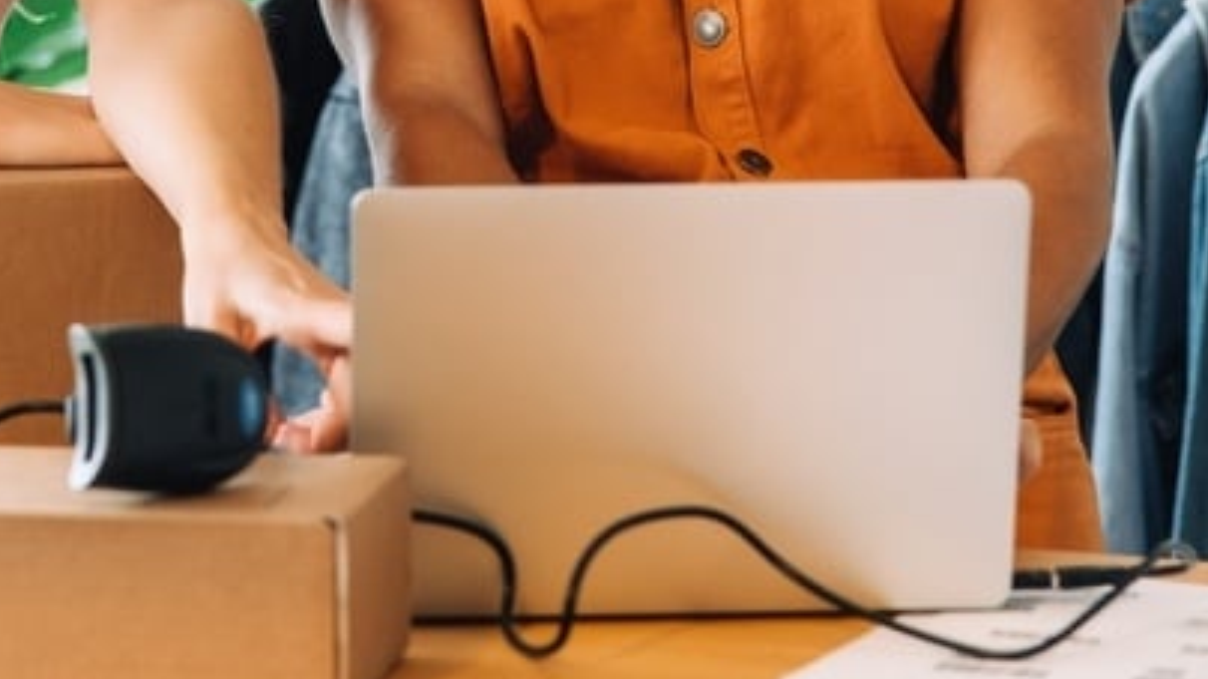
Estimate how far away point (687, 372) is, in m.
1.557
